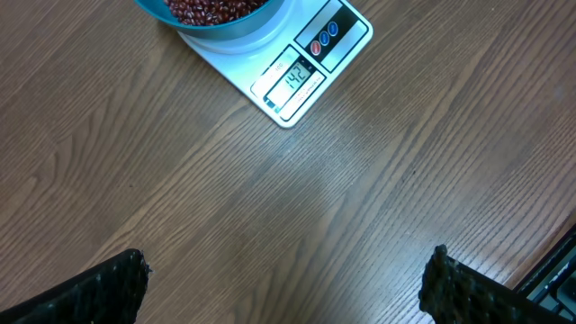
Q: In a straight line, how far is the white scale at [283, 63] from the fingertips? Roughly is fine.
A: 0.27 m.
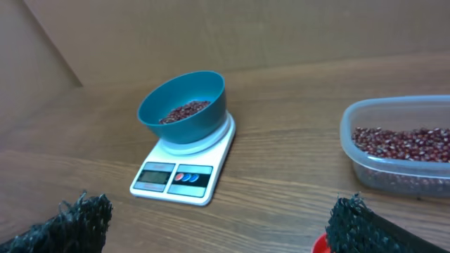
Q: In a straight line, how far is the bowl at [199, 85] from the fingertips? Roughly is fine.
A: 0.41 m.
